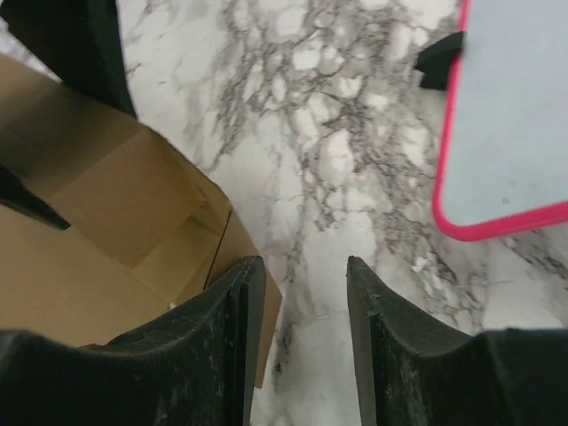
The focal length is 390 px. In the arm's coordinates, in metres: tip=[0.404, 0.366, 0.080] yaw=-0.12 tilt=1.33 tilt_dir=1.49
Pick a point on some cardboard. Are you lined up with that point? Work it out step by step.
Cardboard: pixel (76, 283)
Spot straight below the gripper: (329, 302)
Offset right in the image ≈ -0.160 m
Offset up in the image ≈ 0.020 m
Image right, in the arm's axes = (cos(yaw), sin(yaw)) = (cos(-0.12), sin(-0.12)) = (0.993, -0.120)
Image up, in the arm's axes = (-sin(yaw), cos(yaw)) = (0.120, 0.993)
Move = offset right × image right + offset up × image up = -0.160 × (0.993, -0.120) + 0.020 × (0.120, 0.993) = (-0.156, 0.039) m
New position = tip + move = (0.404, 0.366) + (-0.156, 0.039) = (0.248, 0.405) m
Distance to move = √((-0.156)² + 0.039²) = 0.161 m
Lined up (within 0.02 m)? 0.161 ≥ 0.02, so no
